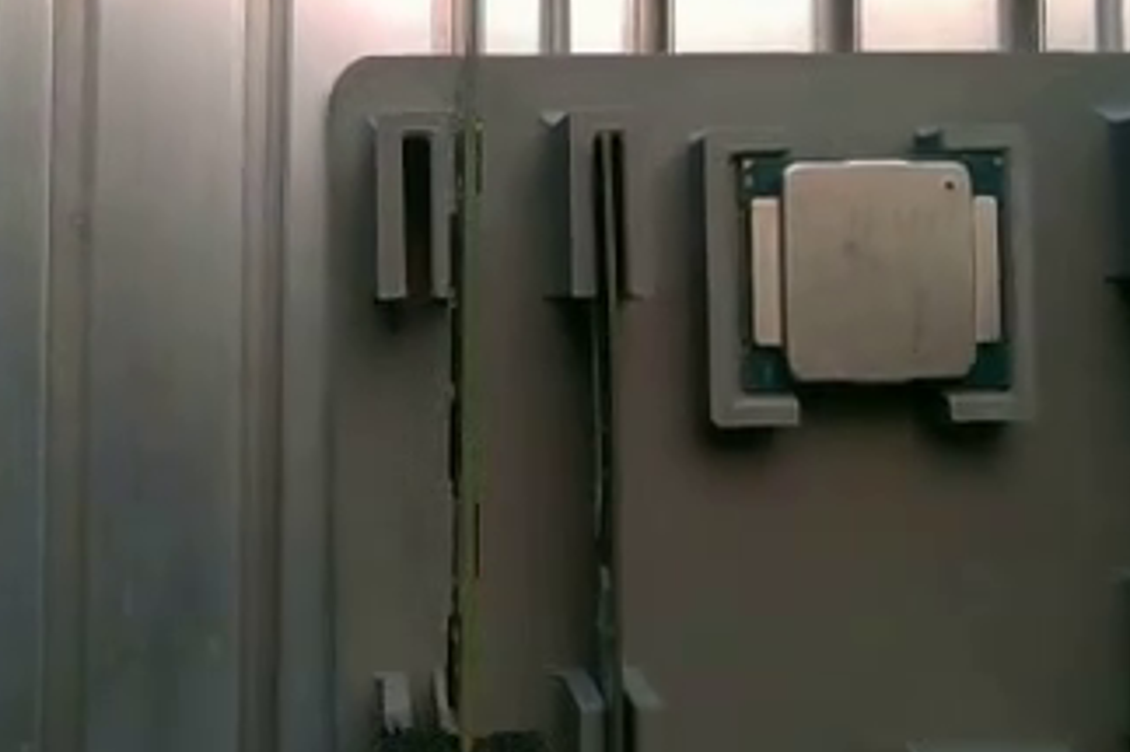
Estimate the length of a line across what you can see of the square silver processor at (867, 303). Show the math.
True span ≈ 4.3 cm
Edges: (867, 162), (867, 382)
Apparent span = 382 − 162 = 220 px
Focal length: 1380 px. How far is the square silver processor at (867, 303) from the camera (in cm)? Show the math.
Distance = focal length × true span / apparent span = 1380 × 4.3 / 220 = 27.0 cm
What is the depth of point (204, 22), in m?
0.288
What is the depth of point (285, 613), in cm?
28.0
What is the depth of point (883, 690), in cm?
27.6
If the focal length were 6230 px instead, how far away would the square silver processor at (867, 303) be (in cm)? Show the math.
Distance = focal length × true span / apparent span = 6230 × 4.3 / 220 = 121.8 cm
